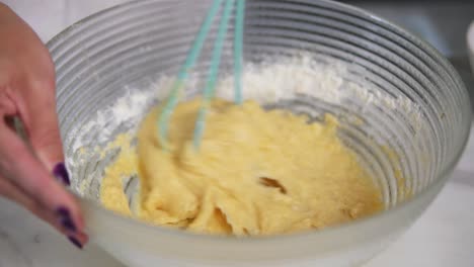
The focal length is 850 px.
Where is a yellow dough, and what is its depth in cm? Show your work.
Location: (243, 174)
Opposite edges: (107, 168), (373, 182)
Span in pixels = √((373 - 107)² + (182 - 168)²) = 266 px
Real span ≈ 16.0 cm
Distance = focal length × real span / span in pixels = 850 × 16.0 / 266 = 51.1 cm
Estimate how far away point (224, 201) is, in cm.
49.0
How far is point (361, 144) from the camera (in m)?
0.54
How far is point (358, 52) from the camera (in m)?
0.54
